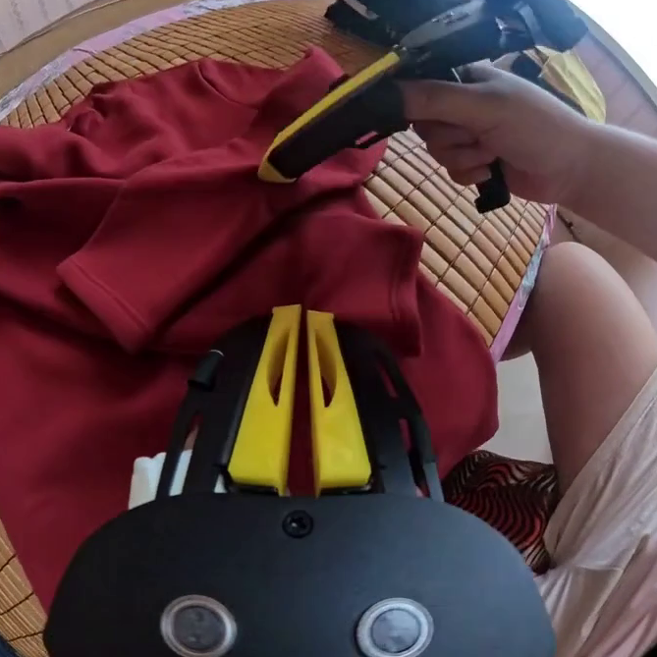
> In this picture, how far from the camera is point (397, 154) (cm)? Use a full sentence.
In camera coordinates, point (397, 154) has a depth of 25.5 cm.
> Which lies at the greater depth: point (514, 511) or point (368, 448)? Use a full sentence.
Looking at point (514, 511) and point (368, 448), the one further back is point (514, 511).
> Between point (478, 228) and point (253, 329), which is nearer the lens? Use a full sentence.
When point (253, 329) and point (478, 228) are compared by distance to the camera, the closer is point (253, 329).
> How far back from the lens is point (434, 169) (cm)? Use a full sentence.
The photo places point (434, 169) at a depth of 26.3 cm.
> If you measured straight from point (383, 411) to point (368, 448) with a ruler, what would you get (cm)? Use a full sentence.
The distance from point (383, 411) to point (368, 448) is 1.2 cm.
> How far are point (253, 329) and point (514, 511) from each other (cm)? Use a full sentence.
In the real scene, point (253, 329) and point (514, 511) are separated by 35.5 cm, point to point.
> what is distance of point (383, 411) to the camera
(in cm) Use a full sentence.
Measured from the camera, point (383, 411) is 8.0 cm away.
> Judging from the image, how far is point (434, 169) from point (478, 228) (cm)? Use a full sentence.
Point (478, 228) lies at a distance from point (434, 169) of about 8.1 cm.
